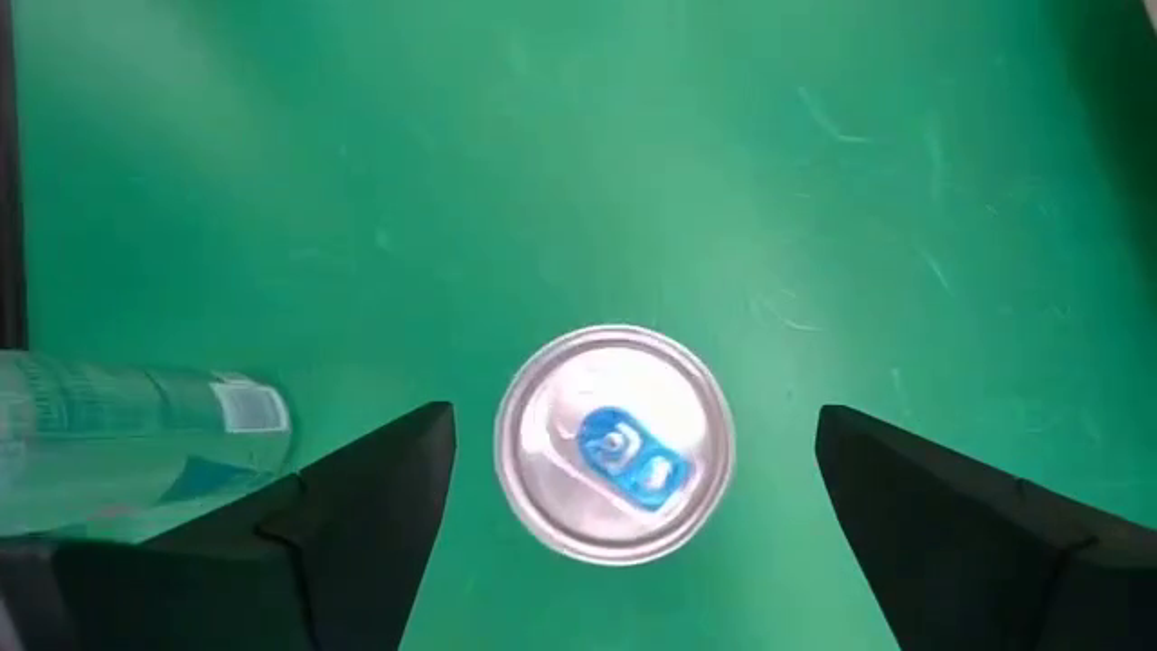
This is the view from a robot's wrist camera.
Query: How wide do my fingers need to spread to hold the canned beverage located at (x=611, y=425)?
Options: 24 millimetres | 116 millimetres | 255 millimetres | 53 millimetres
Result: 53 millimetres
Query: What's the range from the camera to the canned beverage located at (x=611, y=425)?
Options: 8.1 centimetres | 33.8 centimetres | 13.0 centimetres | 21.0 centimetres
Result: 13.0 centimetres
